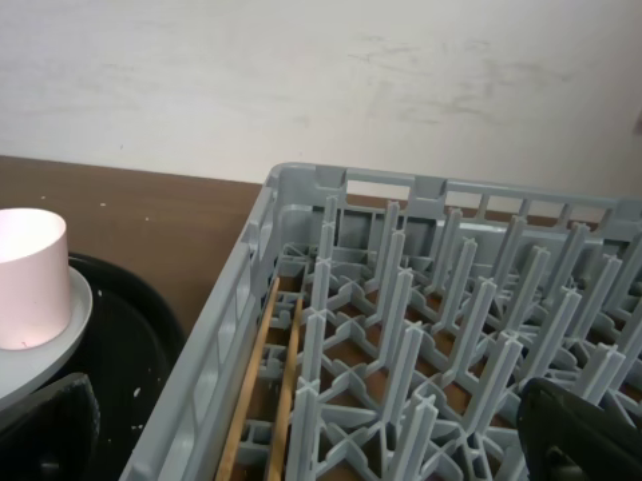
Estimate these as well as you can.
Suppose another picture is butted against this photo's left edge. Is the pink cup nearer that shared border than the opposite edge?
Yes.
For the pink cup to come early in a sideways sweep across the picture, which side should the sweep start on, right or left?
Left.
